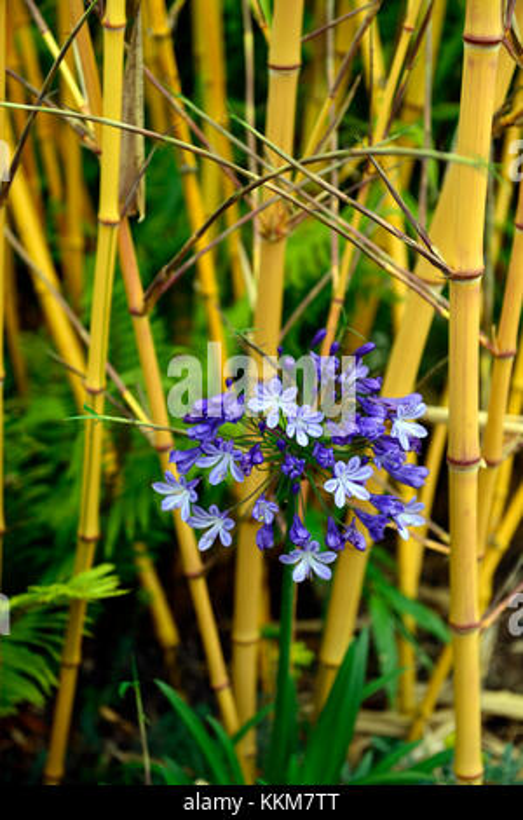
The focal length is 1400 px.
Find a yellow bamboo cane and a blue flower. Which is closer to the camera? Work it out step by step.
Yellow bamboo cane: at (164, 461), depth ~ 119.1 cm
Blue flower: at (309, 562), depth ~ 99.3 cm
Depths: 99.3 < 119.1
Answer: blue flower
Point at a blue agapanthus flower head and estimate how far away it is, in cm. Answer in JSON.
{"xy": [304, 459], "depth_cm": 100.7}
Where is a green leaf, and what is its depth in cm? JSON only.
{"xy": [337, 719], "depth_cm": 124.7}
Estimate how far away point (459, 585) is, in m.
1.108
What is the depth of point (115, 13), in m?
1.027
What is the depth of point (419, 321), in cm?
113.7
